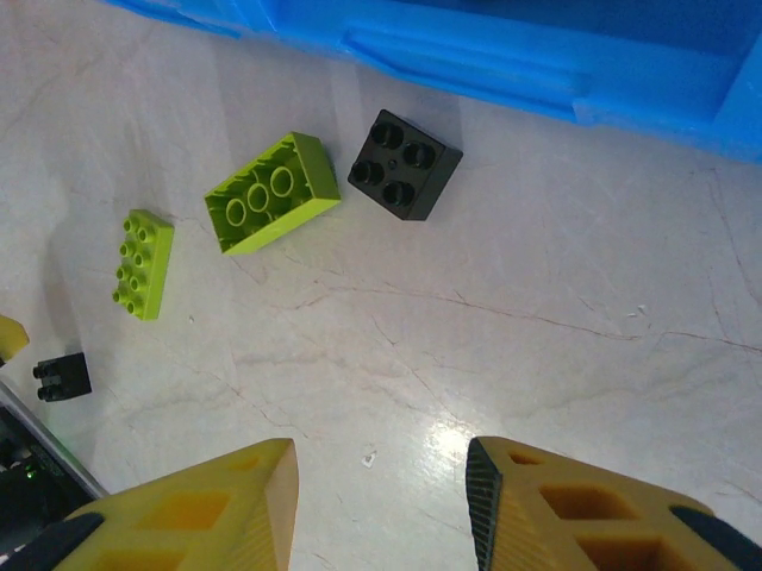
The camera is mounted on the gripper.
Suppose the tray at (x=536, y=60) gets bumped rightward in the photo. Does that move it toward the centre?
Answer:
no
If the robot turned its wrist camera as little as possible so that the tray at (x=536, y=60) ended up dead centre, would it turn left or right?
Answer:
right
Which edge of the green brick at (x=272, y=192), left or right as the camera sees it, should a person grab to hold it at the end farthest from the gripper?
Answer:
left
